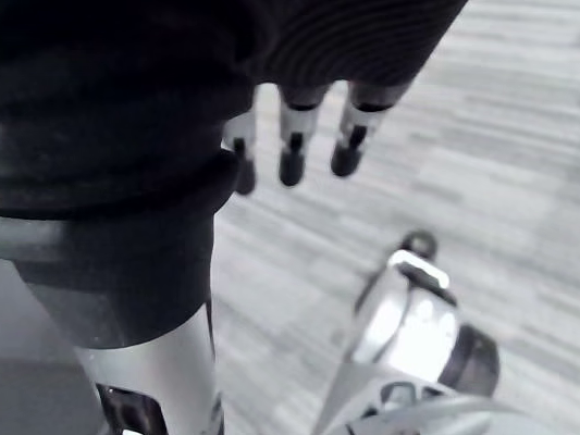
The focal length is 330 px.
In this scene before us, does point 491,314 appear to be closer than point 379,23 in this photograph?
No

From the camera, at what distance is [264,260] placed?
763mm

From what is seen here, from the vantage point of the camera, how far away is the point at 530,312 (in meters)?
0.552

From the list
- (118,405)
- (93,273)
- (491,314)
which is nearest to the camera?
(93,273)

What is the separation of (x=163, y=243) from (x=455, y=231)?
661 millimetres

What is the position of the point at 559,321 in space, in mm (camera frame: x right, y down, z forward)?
(423, 163, 535)

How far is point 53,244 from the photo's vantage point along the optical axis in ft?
0.190

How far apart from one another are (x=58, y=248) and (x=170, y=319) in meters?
0.033

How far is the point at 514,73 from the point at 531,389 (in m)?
0.626

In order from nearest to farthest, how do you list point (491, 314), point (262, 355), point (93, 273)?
point (93, 273)
point (491, 314)
point (262, 355)

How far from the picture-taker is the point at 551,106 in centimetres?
67.9

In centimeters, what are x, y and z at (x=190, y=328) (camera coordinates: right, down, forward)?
(-2.7, 3.1, 8.9)

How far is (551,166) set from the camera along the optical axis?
0.627m

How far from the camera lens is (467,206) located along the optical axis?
647 millimetres

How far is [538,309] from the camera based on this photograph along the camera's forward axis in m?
0.550

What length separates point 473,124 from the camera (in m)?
0.716

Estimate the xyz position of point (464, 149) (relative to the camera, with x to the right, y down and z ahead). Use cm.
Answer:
(35.6, -13.9, 69.5)

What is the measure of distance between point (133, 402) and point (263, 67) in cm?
10.2

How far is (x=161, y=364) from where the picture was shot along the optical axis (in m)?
0.089

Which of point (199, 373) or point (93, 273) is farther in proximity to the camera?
point (199, 373)

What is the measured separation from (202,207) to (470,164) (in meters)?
0.722

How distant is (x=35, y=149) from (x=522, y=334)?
67.5 centimetres

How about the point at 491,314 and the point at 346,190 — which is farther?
the point at 346,190
